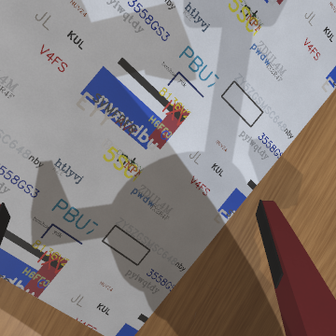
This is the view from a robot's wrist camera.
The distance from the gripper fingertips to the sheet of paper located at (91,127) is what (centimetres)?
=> Around 6.4 centimetres
